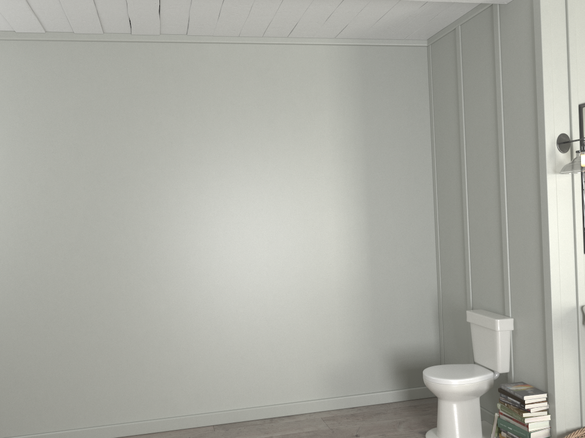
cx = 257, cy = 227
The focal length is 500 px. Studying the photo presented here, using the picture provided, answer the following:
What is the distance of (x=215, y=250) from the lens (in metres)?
3.62

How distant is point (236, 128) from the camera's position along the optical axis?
3.63 metres

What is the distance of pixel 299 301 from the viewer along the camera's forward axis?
374cm

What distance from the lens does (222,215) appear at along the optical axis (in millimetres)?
3626

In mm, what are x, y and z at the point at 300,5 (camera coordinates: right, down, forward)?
(268, -1376, 3131)

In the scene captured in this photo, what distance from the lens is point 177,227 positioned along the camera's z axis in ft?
11.7

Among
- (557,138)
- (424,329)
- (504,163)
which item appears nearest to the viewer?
(557,138)

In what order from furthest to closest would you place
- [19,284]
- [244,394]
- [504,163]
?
[244,394] → [19,284] → [504,163]

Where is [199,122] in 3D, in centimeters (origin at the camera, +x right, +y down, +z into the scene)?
(-41, -74, 359)

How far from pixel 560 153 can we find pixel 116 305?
114 inches

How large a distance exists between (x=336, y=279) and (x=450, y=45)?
1880 mm

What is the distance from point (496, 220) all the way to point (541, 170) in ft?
1.65

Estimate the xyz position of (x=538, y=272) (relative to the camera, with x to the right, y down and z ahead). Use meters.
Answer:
(1.61, 0.26, 2.89)

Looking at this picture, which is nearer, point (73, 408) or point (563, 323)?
point (563, 323)

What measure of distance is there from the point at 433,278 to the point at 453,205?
2.03 feet

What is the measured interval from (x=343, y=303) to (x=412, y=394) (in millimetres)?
918

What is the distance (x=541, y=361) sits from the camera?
2902 millimetres

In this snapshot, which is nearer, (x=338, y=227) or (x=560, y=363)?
(x=560, y=363)

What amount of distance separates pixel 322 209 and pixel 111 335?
1758 mm

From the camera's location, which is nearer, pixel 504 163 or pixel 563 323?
pixel 563 323

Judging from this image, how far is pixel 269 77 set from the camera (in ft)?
12.1

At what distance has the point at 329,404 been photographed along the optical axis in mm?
3779

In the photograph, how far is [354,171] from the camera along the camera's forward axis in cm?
381
